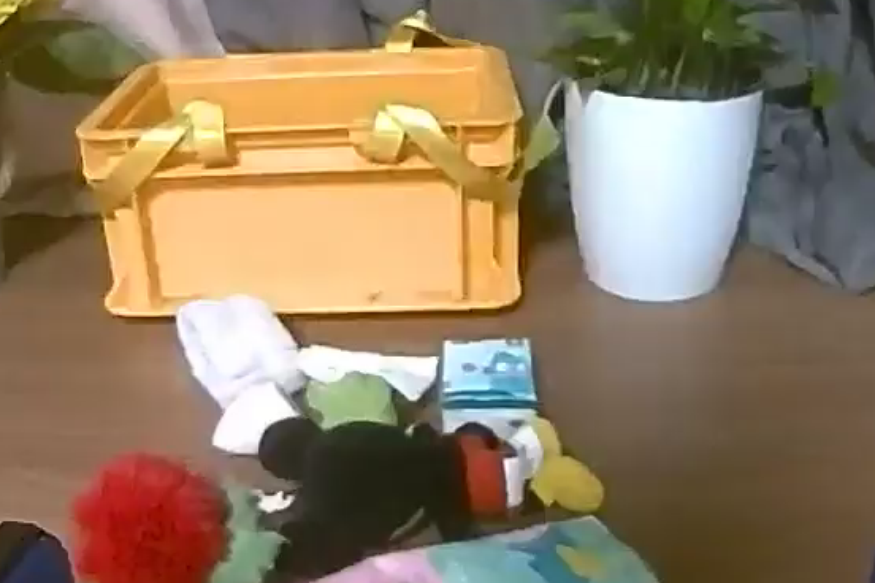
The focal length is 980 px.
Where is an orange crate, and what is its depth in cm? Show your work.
Pixel: (309, 184)
Edges: (88, 183), (524, 176)
Span in pixels = √((524 - 88)² + (183 - 176)²) = 436 px
Actual span ≈ 28.5 cm
Distance from the camera = focal length × actual span / span in pixels = 980 × 28.5 / 436 = 64.1 cm
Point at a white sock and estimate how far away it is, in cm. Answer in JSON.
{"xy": [243, 350], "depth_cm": 55.9}
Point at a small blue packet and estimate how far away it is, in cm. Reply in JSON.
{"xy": [492, 382], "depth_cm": 54.6}
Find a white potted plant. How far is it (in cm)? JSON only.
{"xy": [663, 144], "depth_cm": 61.6}
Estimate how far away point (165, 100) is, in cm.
75.2
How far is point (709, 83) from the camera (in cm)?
63.8
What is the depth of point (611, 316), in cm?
66.6
